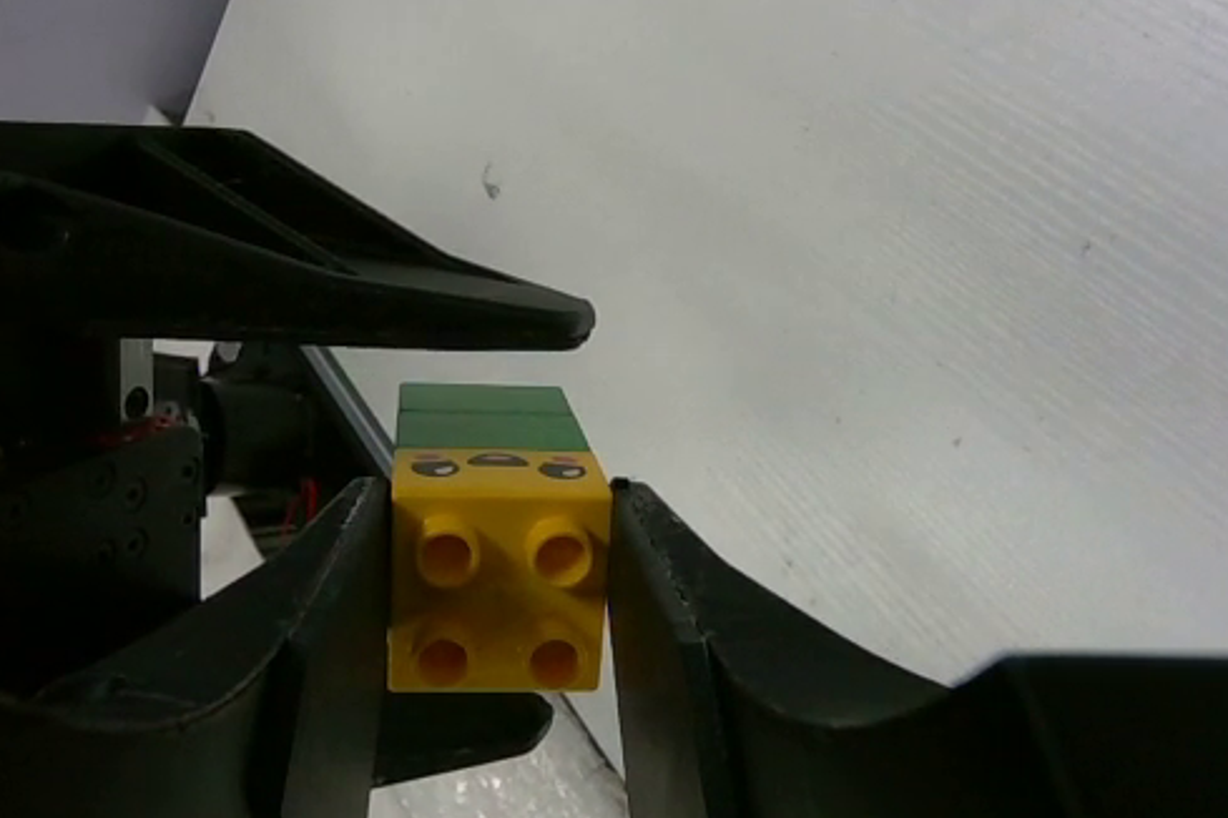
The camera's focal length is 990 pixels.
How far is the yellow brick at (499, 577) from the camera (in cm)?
13.8
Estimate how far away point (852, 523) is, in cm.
33.0
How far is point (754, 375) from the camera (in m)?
0.358
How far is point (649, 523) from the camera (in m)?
0.121
